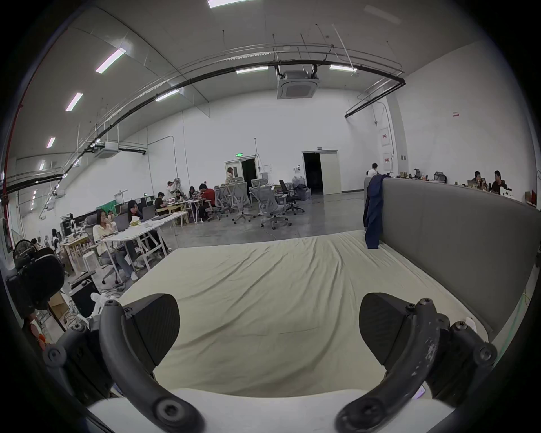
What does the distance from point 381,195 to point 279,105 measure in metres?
7.275

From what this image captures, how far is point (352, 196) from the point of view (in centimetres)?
628.1

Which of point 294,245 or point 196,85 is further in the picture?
point 196,85

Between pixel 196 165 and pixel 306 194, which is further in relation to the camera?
pixel 196 165

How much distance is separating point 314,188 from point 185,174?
6.475m

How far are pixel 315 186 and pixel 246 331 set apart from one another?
760.2 centimetres

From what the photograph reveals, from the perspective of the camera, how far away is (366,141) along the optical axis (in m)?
6.528

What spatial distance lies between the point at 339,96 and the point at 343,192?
4932mm

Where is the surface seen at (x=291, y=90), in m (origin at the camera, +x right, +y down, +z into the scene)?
(0.532, -3.205, 3.214)

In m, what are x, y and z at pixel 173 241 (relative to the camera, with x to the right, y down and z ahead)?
(-2.417, 0.601, 3.468)

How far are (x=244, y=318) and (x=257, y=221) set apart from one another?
353.6cm

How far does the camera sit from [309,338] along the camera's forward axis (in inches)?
18.81

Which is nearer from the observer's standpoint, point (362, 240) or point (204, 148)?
point (362, 240)

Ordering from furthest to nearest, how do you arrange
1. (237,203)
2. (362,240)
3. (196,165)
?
1. (196,165)
2. (237,203)
3. (362,240)

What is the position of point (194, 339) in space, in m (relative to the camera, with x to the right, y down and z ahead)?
(-0.320, 0.512, 0.491)

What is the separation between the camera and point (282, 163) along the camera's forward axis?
6981 millimetres

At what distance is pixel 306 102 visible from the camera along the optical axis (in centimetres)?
620.4

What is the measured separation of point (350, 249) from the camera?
1.102 metres

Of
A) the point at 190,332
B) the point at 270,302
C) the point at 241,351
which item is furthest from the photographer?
the point at 270,302

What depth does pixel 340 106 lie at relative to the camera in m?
6.142

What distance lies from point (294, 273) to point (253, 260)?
1.189ft

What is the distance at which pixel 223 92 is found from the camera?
5.626 metres

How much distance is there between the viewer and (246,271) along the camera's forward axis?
3.309ft
